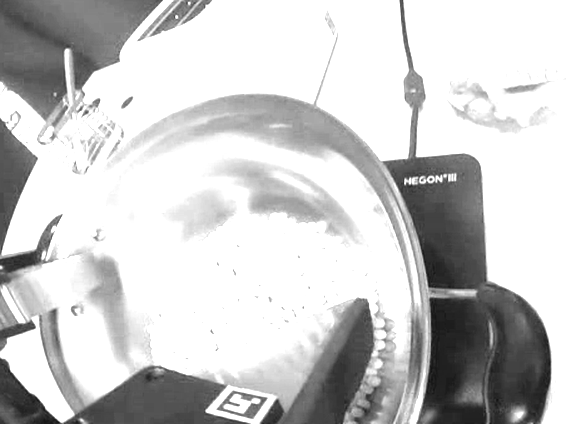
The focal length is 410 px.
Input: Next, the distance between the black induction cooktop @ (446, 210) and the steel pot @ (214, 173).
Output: 0.155 meters
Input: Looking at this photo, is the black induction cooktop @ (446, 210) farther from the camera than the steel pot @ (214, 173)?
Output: no
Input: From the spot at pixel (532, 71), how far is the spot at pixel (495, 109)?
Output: 0.042 meters
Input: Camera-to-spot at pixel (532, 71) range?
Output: 0.224 meters
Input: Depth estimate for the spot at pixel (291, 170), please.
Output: 0.240 meters
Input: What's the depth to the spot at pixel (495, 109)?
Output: 0.244 meters
